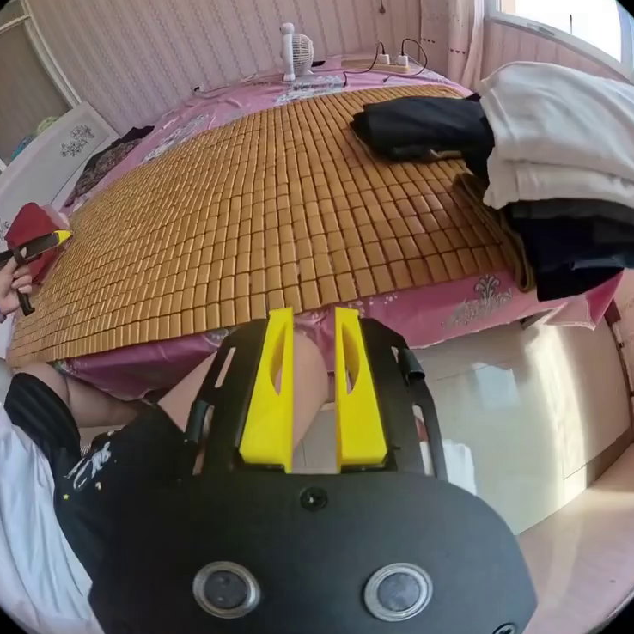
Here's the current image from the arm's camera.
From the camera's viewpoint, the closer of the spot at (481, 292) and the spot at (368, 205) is the spot at (481, 292).
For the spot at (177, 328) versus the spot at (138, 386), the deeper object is the spot at (138, 386).
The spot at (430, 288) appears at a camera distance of 0.285 meters.
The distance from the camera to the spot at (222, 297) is 0.325 meters.
